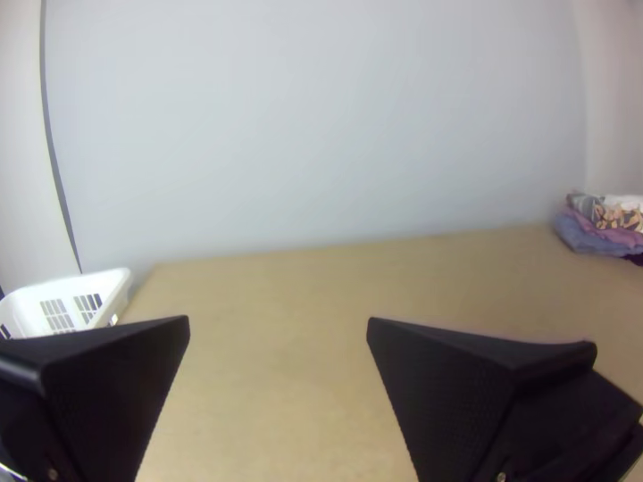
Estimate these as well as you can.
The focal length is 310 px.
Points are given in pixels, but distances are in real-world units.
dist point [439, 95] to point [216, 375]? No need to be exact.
32 inches.
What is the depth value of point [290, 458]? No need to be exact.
8 inches.
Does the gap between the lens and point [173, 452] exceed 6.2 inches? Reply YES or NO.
YES.
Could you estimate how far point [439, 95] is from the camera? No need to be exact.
28 inches.
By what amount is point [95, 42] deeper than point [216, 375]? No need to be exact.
10 inches.
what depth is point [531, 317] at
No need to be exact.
14 inches.
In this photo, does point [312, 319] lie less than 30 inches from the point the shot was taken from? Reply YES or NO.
YES.
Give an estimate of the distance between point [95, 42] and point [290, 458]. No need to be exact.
39 inches.
